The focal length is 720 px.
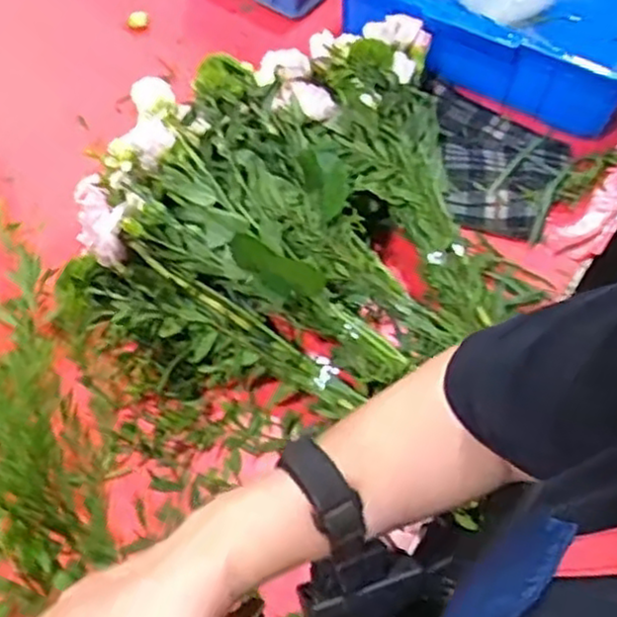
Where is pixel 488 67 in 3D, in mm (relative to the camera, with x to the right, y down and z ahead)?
(232, -310, 922)

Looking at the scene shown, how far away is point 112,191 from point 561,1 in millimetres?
759

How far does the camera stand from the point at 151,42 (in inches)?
42.12

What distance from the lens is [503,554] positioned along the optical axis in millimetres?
332

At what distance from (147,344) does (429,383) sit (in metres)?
0.364

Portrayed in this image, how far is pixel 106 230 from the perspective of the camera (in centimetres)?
72.0

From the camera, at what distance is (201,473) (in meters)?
0.727

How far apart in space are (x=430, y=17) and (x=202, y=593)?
76.2 cm

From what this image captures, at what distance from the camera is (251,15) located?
3.585 ft

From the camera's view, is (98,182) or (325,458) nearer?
(325,458)

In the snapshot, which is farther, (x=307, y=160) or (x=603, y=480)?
(x=307, y=160)

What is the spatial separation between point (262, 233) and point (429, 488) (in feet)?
1.143

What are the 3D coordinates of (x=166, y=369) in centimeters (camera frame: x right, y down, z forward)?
(-14.4, 6.1, 73.5)

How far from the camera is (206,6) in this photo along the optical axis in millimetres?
1098

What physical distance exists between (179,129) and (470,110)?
0.438 metres

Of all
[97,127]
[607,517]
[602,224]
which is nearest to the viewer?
[607,517]

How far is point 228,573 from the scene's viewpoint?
1.282ft

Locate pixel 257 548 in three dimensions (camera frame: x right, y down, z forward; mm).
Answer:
(-28, 126, 397)

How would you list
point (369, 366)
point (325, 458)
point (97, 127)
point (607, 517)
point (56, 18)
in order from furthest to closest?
point (56, 18)
point (97, 127)
point (369, 366)
point (325, 458)
point (607, 517)

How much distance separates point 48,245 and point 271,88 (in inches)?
13.96

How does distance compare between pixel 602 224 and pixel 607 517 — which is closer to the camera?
pixel 607 517

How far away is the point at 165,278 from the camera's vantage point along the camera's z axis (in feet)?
2.402

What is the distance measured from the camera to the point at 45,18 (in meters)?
1.159
